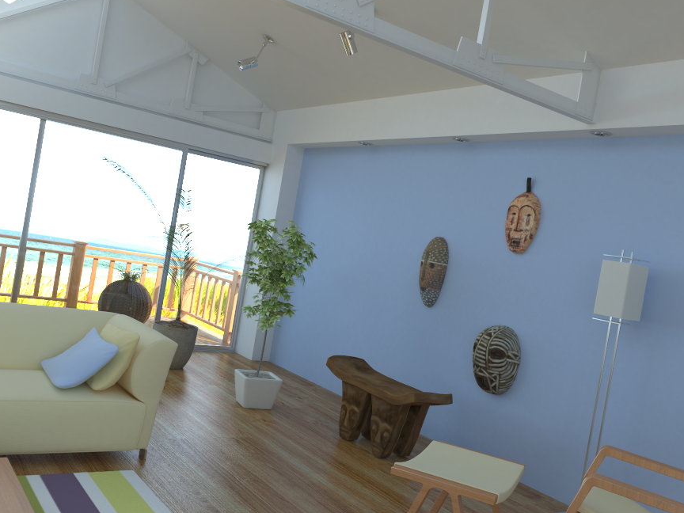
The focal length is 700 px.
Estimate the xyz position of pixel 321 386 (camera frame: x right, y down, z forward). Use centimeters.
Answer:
(-19, 118, 634)

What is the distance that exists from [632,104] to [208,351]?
4.78 meters

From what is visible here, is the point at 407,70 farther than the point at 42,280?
No

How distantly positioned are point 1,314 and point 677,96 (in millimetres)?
3809

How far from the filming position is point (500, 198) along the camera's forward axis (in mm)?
4856

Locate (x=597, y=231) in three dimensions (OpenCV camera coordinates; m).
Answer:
(1.53, -0.15, 4.18)

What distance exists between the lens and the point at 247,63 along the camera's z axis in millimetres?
5760

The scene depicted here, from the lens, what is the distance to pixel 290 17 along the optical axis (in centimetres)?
531

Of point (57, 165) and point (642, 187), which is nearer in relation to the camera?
point (642, 187)

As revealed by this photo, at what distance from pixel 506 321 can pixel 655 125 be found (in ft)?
5.20

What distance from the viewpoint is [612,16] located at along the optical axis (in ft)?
11.9

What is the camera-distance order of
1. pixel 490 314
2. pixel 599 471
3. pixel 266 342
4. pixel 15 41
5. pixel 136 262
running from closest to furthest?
pixel 599 471 → pixel 490 314 → pixel 15 41 → pixel 136 262 → pixel 266 342

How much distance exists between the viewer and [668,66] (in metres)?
3.72

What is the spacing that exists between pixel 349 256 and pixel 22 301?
2877 millimetres

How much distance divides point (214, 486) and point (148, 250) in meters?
3.68

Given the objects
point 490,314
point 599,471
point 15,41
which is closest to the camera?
point 599,471

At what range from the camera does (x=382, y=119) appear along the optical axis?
5.78 m

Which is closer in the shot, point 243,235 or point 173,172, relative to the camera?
point 173,172

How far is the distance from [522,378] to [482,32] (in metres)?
2.20

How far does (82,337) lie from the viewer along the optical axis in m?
4.07

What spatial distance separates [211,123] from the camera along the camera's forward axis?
6.95 meters

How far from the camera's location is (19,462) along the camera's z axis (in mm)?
3399

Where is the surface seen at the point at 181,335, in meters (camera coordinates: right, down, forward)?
(-1.36, 0.67, 5.99)
